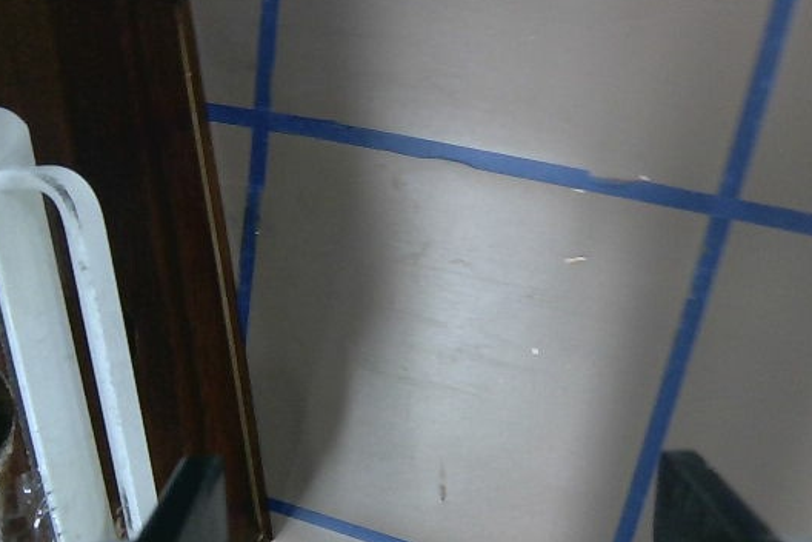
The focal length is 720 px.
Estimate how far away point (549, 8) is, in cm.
33.3
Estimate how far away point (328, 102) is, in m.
0.373
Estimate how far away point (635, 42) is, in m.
0.327
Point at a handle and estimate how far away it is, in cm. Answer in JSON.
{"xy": [9, 185], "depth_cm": 24.4}
